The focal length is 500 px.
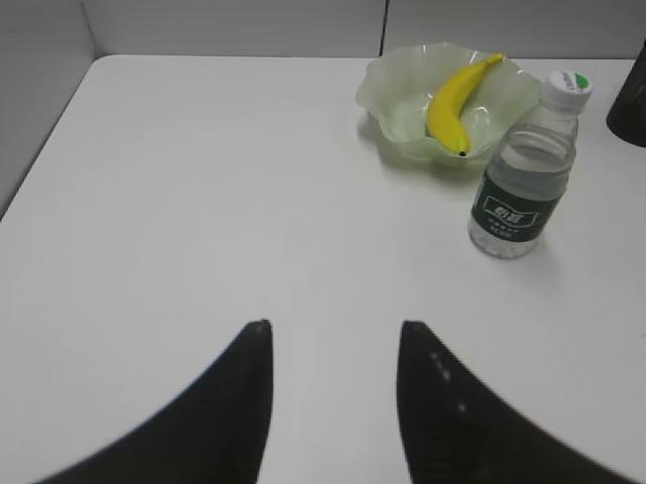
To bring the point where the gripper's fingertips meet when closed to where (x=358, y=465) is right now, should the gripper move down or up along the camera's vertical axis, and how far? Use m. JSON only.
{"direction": "down", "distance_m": 0.130}

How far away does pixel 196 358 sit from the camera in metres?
0.384

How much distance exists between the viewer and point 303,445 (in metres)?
0.342

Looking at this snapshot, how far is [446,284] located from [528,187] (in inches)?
4.24

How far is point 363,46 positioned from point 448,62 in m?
0.132

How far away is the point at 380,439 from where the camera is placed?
34.7 centimetres

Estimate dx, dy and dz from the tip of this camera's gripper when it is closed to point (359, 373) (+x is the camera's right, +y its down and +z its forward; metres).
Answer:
(0.026, 0.082, 0.259)

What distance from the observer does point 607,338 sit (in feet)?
1.333

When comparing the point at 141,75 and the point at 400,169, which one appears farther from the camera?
the point at 141,75

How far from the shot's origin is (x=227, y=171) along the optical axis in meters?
0.531

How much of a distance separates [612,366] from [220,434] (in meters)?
0.406

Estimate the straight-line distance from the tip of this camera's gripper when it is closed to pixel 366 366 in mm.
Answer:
276

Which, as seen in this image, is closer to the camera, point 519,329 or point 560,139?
point 560,139

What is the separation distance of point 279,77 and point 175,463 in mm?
640

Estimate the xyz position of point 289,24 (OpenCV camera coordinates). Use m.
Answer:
(-0.045, -0.266, 0.665)

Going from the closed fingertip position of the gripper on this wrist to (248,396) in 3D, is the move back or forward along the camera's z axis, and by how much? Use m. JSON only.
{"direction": "back", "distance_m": 0.029}

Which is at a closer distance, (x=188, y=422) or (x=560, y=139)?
(x=188, y=422)

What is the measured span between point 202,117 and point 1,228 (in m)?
0.241

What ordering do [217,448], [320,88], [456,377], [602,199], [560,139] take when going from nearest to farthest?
1. [217,448]
2. [456,377]
3. [560,139]
4. [602,199]
5. [320,88]

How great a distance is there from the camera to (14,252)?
1.476 feet

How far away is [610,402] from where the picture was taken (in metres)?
0.370

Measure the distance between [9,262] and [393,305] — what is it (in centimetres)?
33.8

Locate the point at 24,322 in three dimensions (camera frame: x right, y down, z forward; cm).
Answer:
(-23.9, 7.9, 40.1)

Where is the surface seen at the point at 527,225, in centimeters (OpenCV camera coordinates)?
(17.4, 0.1, 42.4)

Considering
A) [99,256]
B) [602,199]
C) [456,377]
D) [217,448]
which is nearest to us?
[217,448]

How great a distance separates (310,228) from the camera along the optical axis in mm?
479

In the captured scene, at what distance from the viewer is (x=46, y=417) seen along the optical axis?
1.150ft
